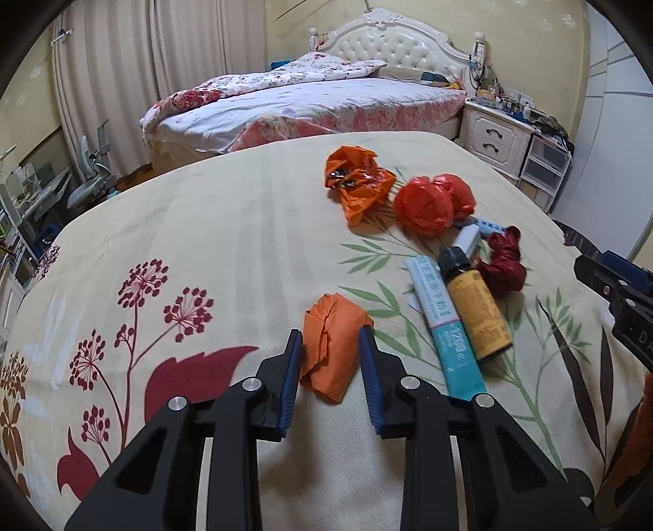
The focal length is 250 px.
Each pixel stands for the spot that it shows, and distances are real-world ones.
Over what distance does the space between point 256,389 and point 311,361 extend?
0.045 meters

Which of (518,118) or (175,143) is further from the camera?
(518,118)

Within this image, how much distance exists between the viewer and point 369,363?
95mm

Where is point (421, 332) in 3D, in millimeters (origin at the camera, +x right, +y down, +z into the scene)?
(53, 34, 137)

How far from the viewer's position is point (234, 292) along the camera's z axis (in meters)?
0.161

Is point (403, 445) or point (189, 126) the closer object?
point (403, 445)

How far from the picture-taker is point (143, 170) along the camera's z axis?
1980mm

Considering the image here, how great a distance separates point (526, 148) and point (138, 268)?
2.014 metres

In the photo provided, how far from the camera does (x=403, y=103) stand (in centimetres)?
83.5

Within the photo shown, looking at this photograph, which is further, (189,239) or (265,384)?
(189,239)

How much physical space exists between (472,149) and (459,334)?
1.910 metres

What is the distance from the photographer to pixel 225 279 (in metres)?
0.169

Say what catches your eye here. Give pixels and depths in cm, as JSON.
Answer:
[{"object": "orange wrapper", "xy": [355, 180], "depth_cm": 20.3}, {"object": "teal tube", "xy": [443, 327], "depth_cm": 12.6}, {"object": "orange paper wad", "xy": [332, 351], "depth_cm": 11.9}, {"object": "table", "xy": [229, 229], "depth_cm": 20.7}, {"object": "yellow bottle", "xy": [478, 311], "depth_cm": 12.0}, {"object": "red plastic bag", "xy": [433, 204], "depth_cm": 16.3}]

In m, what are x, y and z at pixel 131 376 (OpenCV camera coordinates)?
(-0.130, 0.067, 0.115)

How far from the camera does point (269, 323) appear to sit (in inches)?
5.69

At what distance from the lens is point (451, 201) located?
0.586 feet

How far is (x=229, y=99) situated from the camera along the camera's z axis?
2.972 feet

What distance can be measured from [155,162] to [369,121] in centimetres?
179.5
